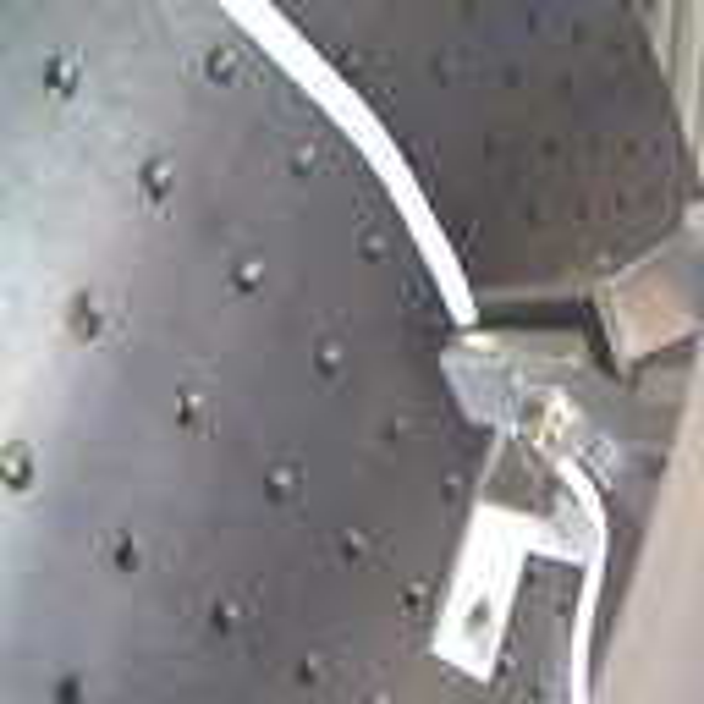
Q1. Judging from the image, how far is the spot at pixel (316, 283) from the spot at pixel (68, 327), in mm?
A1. 56

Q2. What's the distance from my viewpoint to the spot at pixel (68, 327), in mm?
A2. 100

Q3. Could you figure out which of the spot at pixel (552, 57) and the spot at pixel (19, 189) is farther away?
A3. spot at pixel (552, 57)

